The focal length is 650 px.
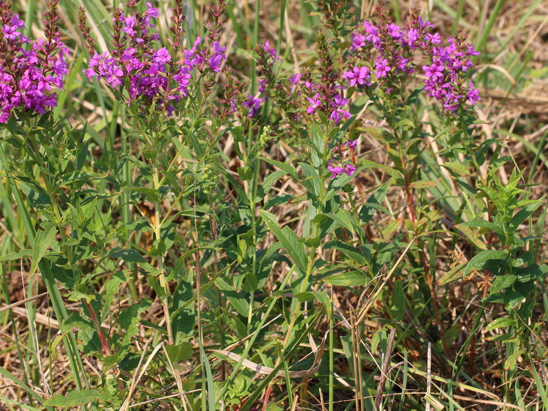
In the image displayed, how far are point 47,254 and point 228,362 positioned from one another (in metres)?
0.80

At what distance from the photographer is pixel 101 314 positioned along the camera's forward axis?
2.32 meters

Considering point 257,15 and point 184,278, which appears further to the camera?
point 257,15

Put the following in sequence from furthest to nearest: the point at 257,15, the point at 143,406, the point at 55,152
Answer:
the point at 257,15 → the point at 143,406 → the point at 55,152

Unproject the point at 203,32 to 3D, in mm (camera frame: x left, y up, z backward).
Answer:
(425, 1051, -3976)

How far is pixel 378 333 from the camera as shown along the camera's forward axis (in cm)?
262

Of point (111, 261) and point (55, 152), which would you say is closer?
point (55, 152)

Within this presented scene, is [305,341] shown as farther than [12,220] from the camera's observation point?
No

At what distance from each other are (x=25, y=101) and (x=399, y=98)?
58.0 inches

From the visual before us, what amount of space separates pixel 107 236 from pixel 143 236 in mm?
1431

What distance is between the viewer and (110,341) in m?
2.44

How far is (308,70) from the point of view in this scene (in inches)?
97.1

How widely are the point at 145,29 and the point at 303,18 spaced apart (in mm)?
2328

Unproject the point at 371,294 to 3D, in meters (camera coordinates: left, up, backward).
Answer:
(-0.37, -0.34, -2.48)

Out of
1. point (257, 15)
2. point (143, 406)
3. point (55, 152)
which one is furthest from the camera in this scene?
point (257, 15)

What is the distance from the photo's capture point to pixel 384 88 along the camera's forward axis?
2580 millimetres

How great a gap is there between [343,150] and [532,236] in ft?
2.61

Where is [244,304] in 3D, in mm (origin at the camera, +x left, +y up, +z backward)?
(111, -372, -2459)

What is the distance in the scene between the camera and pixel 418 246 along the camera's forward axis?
109 inches

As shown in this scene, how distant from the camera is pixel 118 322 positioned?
2.43m

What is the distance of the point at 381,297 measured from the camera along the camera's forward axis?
8.77 feet

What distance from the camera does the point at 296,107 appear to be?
2.87 meters

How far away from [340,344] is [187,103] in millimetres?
1267
